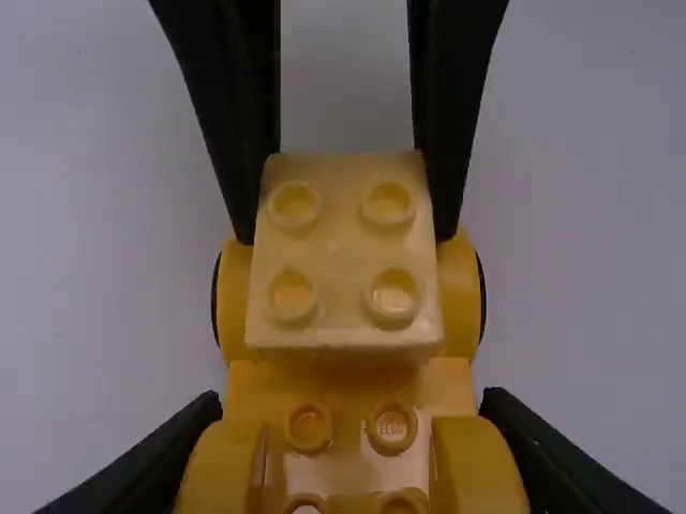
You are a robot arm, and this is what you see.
> The pale yellow block seen at [317, 302]: how do the jaws need to move on all three axes to get there? Use a full sentence.
Measured from the fingertips in the gripper frame, the pale yellow block seen at [317, 302] lies 0.6 cm left, 3.5 cm up and 1.0 cm back.
